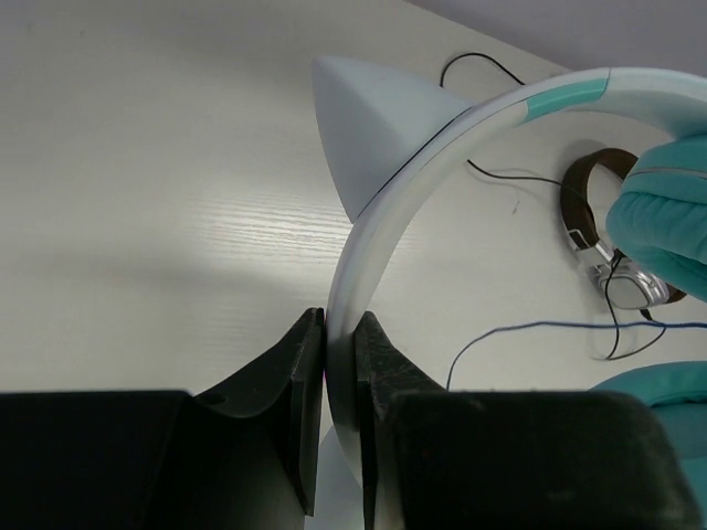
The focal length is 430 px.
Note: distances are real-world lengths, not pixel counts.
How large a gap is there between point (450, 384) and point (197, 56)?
36.1 centimetres

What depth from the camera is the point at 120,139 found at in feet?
1.003

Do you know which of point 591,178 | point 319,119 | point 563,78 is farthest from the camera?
point 591,178

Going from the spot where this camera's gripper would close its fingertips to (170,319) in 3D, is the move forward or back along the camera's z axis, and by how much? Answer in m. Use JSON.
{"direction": "forward", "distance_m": 0.163}

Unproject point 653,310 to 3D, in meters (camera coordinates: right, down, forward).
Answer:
(0.397, 0.053, 0.573)

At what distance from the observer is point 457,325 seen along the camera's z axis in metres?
0.428

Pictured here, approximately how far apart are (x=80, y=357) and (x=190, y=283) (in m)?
0.086

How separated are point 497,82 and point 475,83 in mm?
33

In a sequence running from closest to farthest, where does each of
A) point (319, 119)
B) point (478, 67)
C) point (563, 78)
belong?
point (563, 78), point (319, 119), point (478, 67)

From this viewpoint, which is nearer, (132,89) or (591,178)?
(132,89)

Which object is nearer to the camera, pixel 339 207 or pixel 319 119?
pixel 319 119

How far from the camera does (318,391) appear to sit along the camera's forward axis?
0.399 ft

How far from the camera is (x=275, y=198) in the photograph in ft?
1.159

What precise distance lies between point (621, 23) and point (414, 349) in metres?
0.409

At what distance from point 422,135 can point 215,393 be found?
0.268ft

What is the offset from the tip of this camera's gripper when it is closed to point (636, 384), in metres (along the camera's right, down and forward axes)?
(0.109, 0.026, 0.008)

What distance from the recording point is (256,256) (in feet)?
1.128

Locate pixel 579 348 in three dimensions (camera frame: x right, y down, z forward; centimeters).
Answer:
(26.2, 9.1, 50.5)

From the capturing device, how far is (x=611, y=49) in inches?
19.59

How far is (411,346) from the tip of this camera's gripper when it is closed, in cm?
26.5

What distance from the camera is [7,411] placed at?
33mm

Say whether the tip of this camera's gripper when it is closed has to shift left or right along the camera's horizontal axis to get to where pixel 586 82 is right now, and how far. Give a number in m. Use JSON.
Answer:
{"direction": "right", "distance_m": 0.066}

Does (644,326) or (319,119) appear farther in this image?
(644,326)

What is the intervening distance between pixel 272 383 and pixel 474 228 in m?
0.392

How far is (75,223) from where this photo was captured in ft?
0.951

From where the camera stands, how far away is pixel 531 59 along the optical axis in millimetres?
499

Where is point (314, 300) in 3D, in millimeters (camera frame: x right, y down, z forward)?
(-36, 25, 363)
